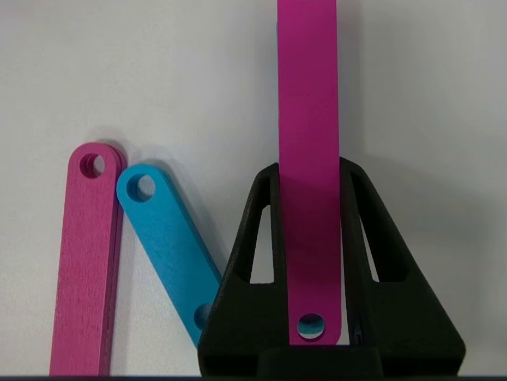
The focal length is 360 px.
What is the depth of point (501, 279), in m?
0.12
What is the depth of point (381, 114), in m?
0.13
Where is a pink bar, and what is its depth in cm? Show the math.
Position in the image: (308, 151)
Endpoints: (279, 167), (339, 165)
Size in the image = √((339 - 279)² + (167 - 165)²) = 60 px
Real size ≈ 1.9 cm
Distance from the camera = focal length · real size / size in the image = 360 · 1.9 / 60 = 11.4 cm
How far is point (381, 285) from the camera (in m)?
0.08
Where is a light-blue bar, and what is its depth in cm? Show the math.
Position in the image: (169, 244)
Endpoints: (151, 263), (200, 237)
Size in the image = √((200 - 151)² + (263 - 237)²) = 55 px
Real size ≈ 1.9 cm
Distance from the camera = focal length · real size / size in the image = 360 · 1.9 / 55 = 12.4 cm
